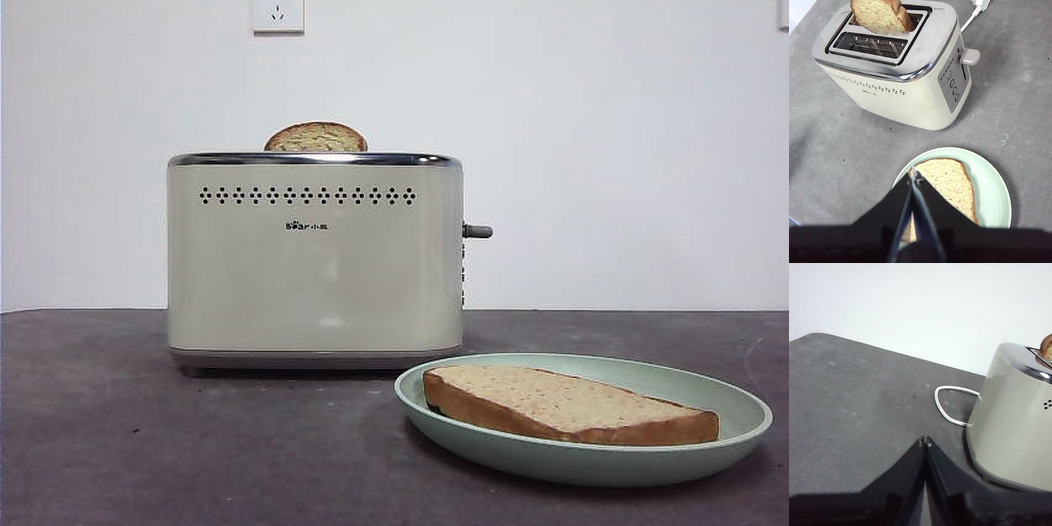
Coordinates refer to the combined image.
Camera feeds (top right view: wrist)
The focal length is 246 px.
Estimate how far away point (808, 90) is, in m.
0.681
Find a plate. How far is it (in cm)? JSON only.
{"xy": [991, 192], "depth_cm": 40.1}
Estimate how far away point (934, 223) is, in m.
0.081
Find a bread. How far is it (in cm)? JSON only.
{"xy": [947, 183], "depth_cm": 40.9}
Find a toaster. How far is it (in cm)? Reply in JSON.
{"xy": [898, 71], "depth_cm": 34.5}
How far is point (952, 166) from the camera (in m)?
0.419
